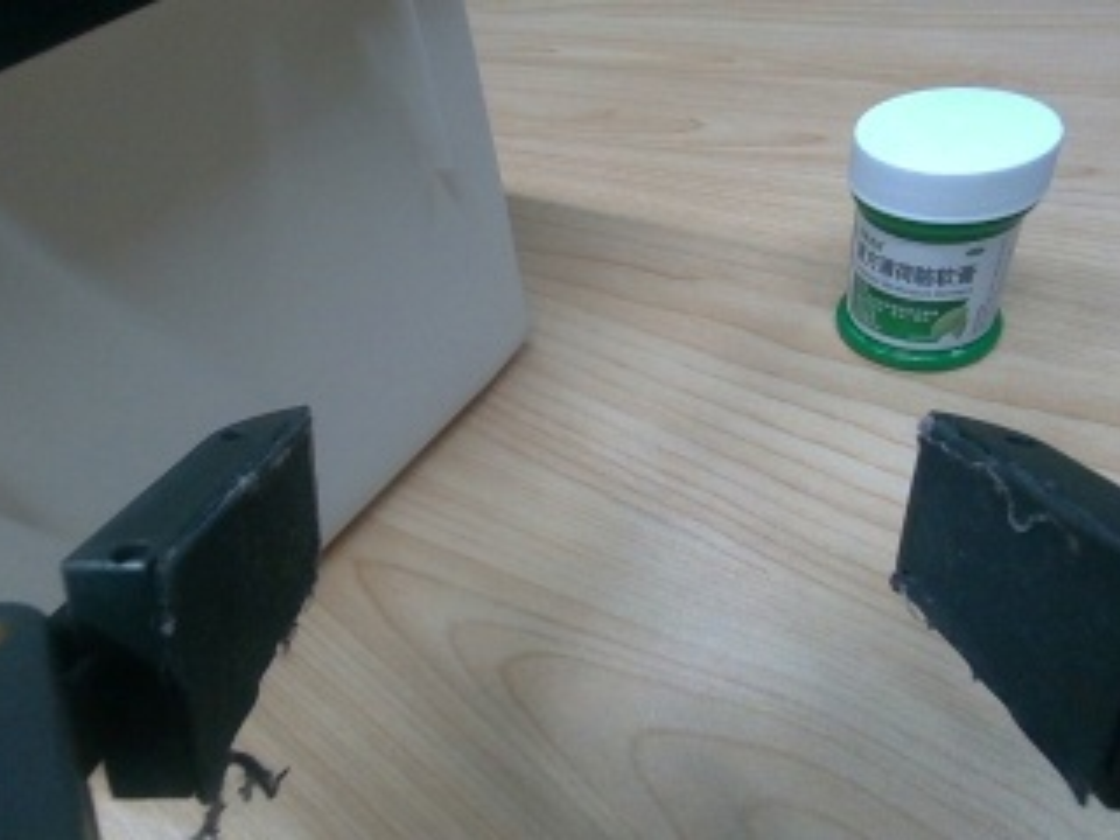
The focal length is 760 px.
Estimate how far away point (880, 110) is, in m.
0.175
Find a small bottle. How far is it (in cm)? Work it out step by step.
Position in the image: (953, 145)
Edge pixels: (932, 368), (963, 90)
Size in the image = sqrt((963 - 932)^2 + (368 - 90)^2) = 280 px
Actual size: about 6.4 cm
Distance from the camera = focal length * actual size / size in the image = 760 * 6.4 / 280 = 17.4 cm
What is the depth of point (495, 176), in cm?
18.1
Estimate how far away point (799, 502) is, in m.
0.168
